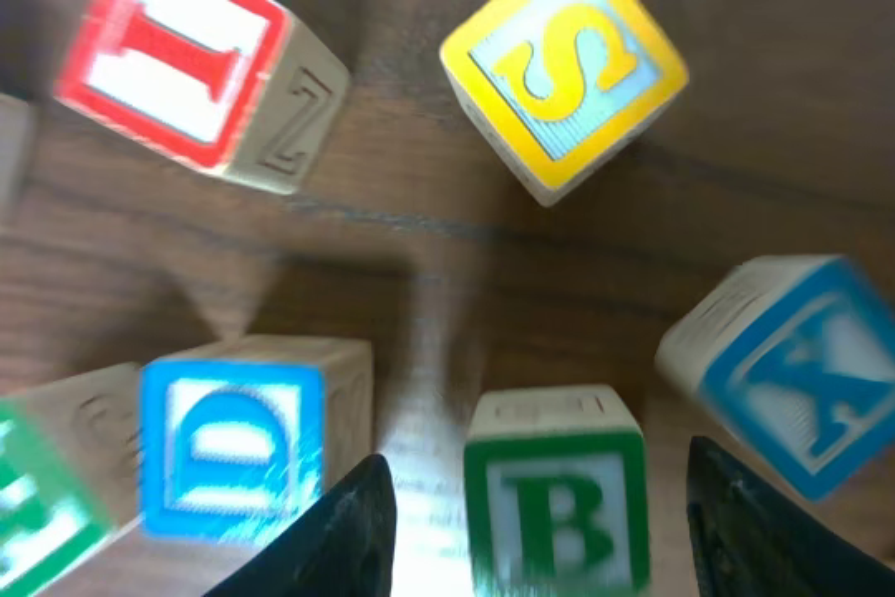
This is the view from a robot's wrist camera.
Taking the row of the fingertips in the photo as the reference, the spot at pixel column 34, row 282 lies above it.
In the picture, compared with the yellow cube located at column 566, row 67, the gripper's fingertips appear lower.
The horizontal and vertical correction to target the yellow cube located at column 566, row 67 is 6 mm to the right and 69 mm up.
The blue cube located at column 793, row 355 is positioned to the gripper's right.
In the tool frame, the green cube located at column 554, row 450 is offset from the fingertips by 5 mm to the right, 11 mm up and 2 mm back.
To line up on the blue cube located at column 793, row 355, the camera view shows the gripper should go up.
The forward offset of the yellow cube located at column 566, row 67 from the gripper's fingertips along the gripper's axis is 19 mm.
